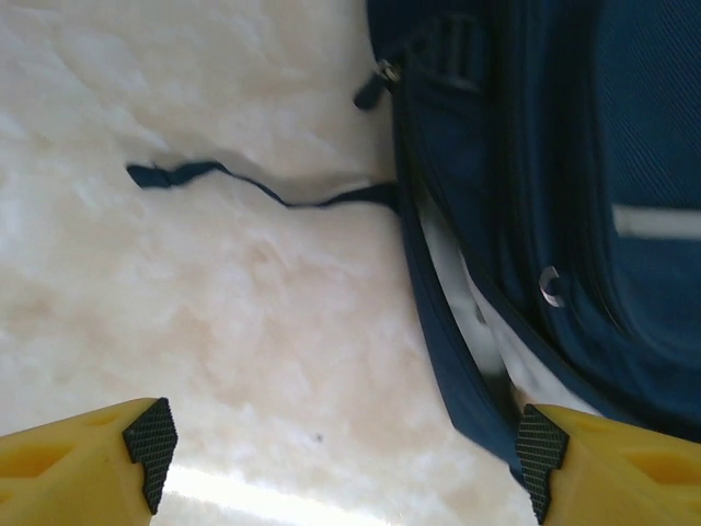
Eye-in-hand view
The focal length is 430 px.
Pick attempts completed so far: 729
Input: Distance from the loose dark strap seen at <195, 172> to the point at <495, 137>? Reply in plain English.
Output: distance from the point at <495, 137> to the loose dark strap seen at <195, 172> is roughly 15.4cm
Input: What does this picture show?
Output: It shows a partly open dark blue bag on a mottled cream surface, seen from above between two yellow gripper fingers.
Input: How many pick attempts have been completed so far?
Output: So far, 729 pick attempts have been completed.
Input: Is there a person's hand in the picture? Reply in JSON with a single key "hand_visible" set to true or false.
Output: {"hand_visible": false}
Input: Find the distance between the point at <473, 212> and the camera. Reply in plain English.
Output: Judging by eye, the point at <473, 212> is 19.1cm from the camera.
Input: Tell which is farther away: the bag seen at <548, 164> or the point at <629, 481>. Reply in plain English.
Output: Of the bag seen at <548, 164> and the point at <629, 481>, the one with the larger depth is the bag seen at <548, 164>.
Input: Verify: the loose dark strap seen at <195, 172> has smaller depth from the camera than the point at <495, 137>. (yes/no)
Output: No
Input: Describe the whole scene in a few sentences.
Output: A dark blue fabric bag with zips lies on a pale, mottled cream surface, with a thin strap trailing out to the left. The bag is partly open, showing something whitish inside. Two yellow gripper fingers with dark textured pads come in from the bottom corners.
